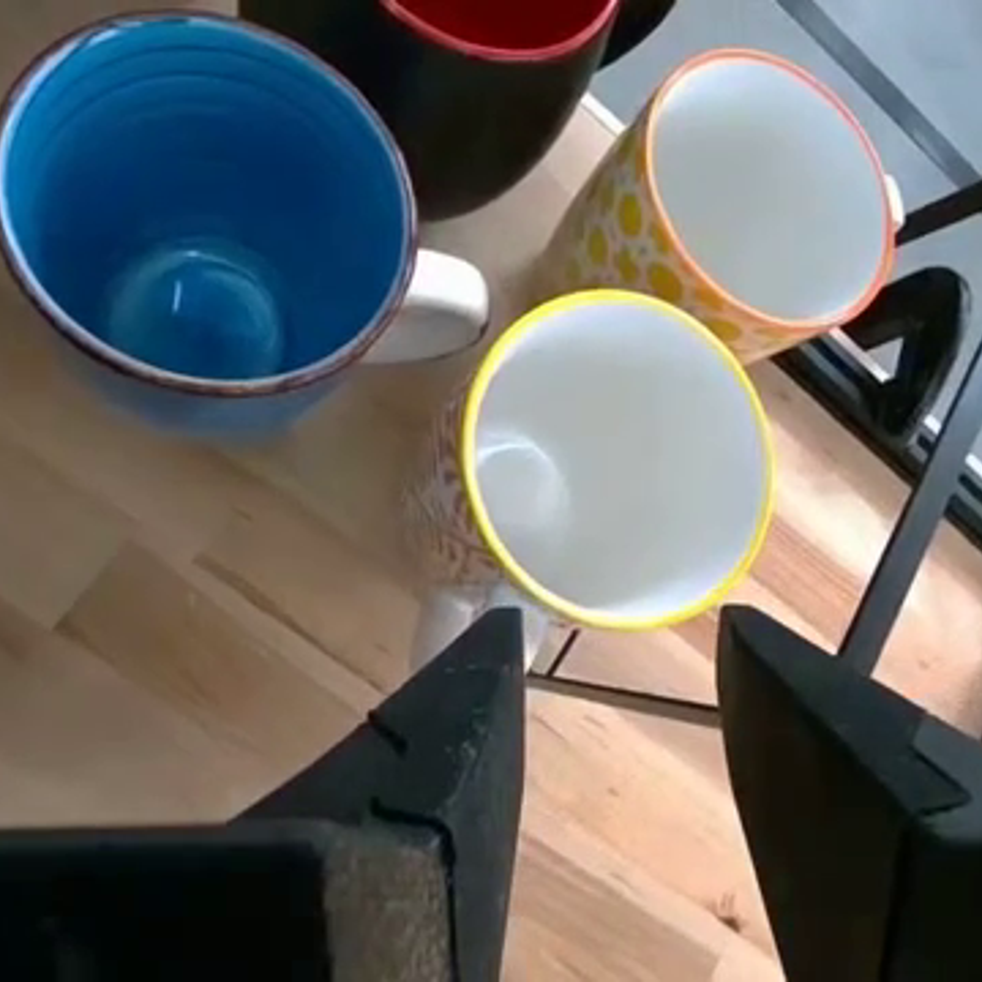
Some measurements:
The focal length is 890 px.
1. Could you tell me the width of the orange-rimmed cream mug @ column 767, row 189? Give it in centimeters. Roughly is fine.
Close to 9 centimeters.
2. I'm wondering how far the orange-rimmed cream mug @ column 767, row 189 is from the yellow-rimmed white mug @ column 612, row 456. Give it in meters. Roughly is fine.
approx 0.10 meters
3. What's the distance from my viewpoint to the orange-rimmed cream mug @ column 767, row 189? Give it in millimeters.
Its depth is about 275 millimeters.
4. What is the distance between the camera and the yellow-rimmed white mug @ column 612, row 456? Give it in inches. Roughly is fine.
Its depth is about 10 inches.
